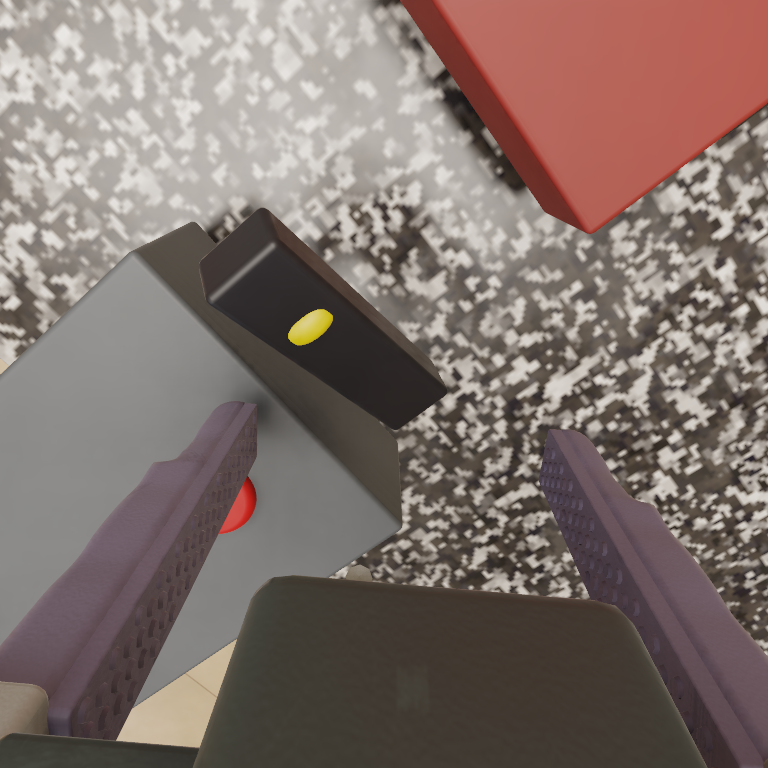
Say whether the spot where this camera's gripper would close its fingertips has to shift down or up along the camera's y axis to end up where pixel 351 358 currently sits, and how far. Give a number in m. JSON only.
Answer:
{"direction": "up", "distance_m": 0.023}

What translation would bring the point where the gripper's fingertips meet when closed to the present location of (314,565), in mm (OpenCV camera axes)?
(-29, 46, 36)

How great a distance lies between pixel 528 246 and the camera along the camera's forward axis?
0.246 metres

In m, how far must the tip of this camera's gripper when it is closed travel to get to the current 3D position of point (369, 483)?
0.035

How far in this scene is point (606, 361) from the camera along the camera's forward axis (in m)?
0.266

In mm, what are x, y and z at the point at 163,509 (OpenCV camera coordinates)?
(-41, 23, 111)

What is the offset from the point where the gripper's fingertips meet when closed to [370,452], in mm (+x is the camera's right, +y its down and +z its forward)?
(-10, 8, 48)

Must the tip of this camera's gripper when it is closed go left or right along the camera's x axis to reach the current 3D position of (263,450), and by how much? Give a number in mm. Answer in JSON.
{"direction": "left", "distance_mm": 42}

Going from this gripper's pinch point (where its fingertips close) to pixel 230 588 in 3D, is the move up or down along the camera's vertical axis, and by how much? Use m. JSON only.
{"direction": "down", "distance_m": 0.055}

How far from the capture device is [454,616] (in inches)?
1.79

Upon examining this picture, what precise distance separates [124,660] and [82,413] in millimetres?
113

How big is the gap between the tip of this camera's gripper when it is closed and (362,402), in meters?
0.016

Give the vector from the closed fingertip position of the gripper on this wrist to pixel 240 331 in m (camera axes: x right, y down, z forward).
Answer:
(-0.050, -0.033, 0.019)

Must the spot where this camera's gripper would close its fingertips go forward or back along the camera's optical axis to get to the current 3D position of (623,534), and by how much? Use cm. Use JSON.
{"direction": "back", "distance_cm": 5.0}

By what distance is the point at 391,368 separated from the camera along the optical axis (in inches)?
6.48

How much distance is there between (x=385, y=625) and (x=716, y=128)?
17.0cm

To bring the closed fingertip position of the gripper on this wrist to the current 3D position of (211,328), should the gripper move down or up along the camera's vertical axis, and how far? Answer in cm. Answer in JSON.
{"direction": "up", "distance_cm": 3.3}

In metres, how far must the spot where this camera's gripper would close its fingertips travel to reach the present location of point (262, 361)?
0.052

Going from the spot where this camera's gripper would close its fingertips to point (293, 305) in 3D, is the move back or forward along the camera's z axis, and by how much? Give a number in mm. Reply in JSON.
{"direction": "back", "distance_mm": 30}

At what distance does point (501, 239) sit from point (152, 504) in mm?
181
